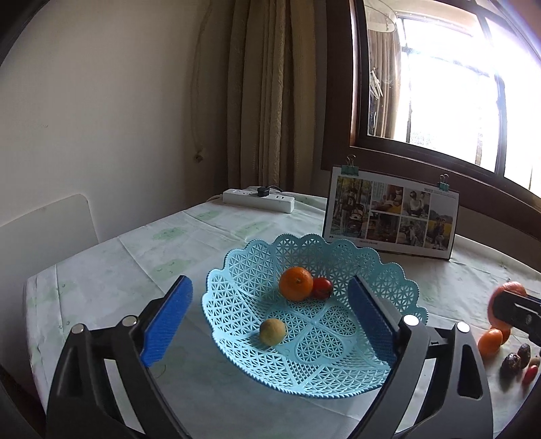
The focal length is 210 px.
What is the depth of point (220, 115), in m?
0.793
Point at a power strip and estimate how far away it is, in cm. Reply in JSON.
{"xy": [258, 200], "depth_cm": 51.1}
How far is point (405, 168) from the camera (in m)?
0.638
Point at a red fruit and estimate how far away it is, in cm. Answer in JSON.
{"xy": [322, 288], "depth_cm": 23.0}
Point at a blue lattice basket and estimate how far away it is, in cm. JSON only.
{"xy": [388, 270], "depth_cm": 21.6}
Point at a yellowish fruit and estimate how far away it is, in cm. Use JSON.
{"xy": [272, 331], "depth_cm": 16.8}
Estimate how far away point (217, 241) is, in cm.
35.8
